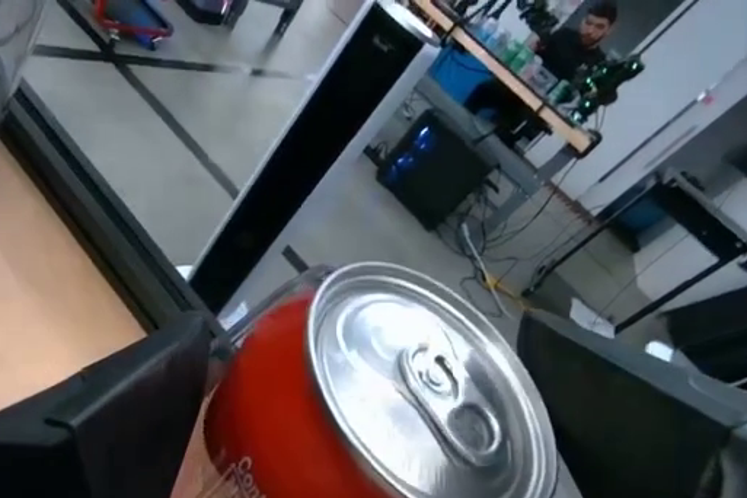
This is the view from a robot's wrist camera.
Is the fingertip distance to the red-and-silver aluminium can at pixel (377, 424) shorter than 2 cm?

no

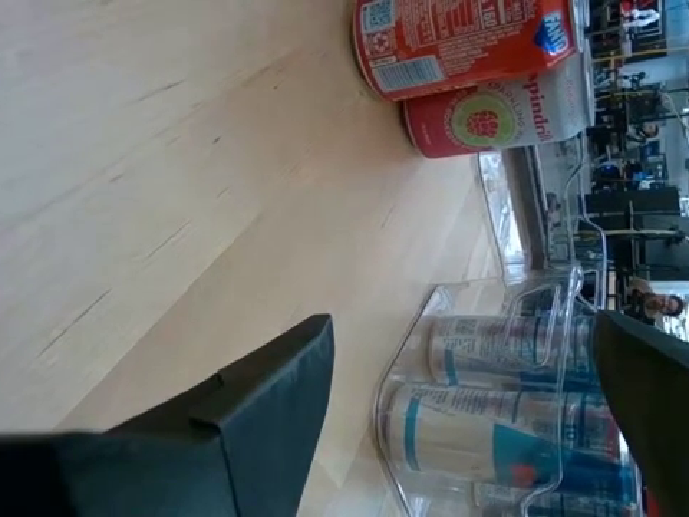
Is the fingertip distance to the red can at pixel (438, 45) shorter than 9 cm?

no

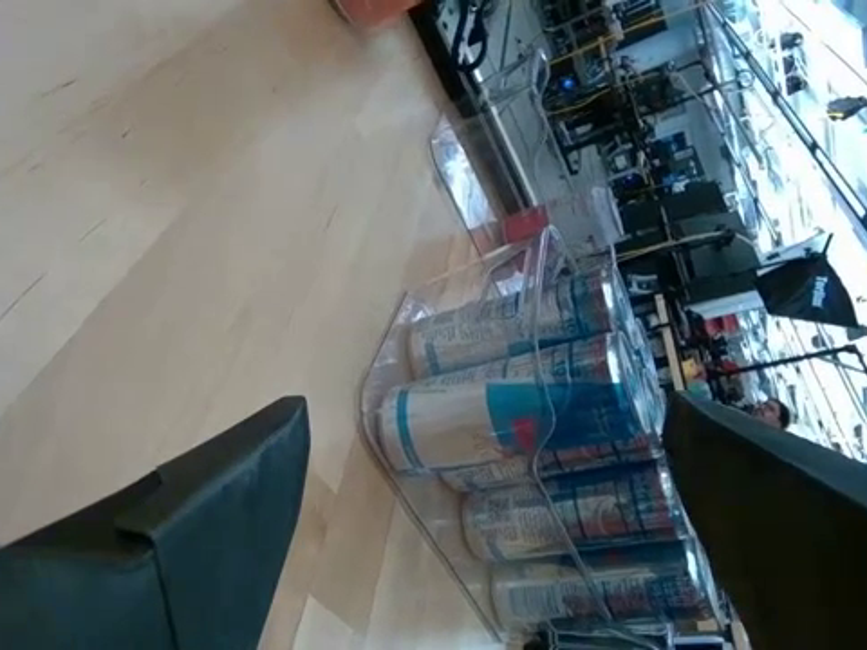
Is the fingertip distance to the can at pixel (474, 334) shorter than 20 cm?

no

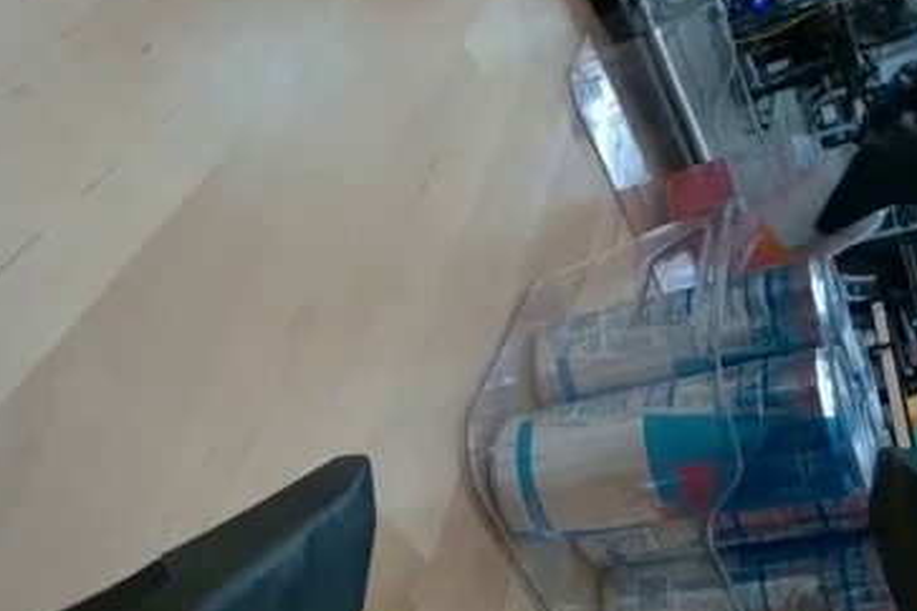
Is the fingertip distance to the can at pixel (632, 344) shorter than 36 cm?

yes

